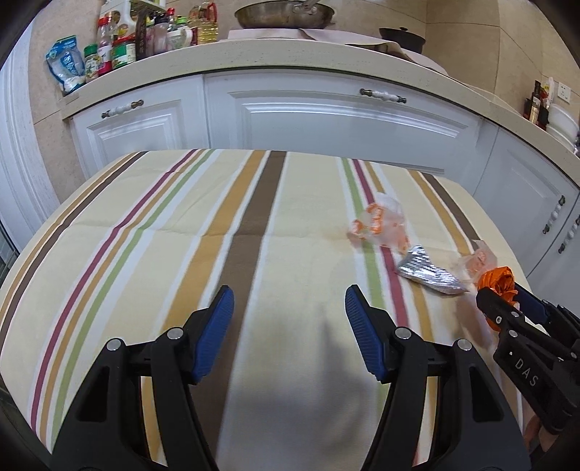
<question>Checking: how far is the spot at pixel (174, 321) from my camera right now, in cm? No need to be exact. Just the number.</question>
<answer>15</answer>
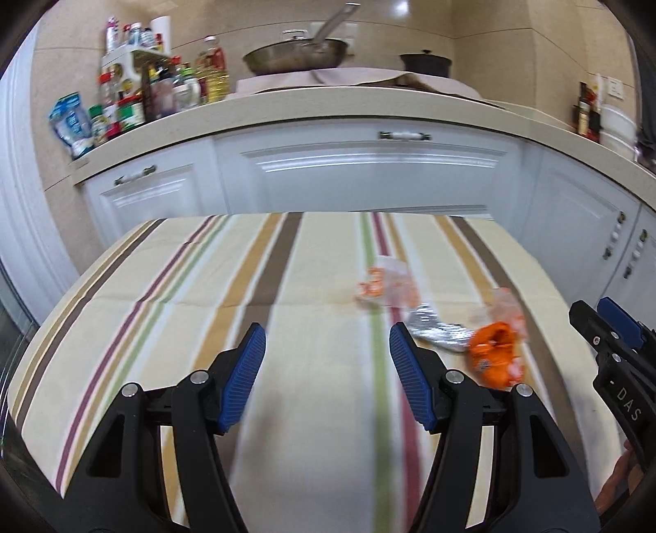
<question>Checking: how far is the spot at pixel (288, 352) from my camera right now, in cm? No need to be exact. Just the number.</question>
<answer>21</answer>
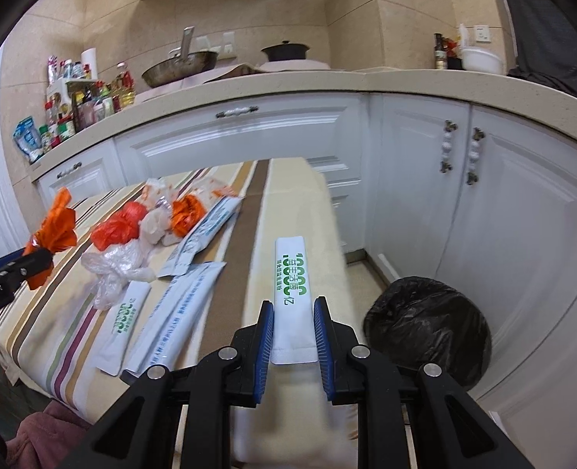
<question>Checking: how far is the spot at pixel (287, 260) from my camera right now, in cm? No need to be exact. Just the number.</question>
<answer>15</answer>
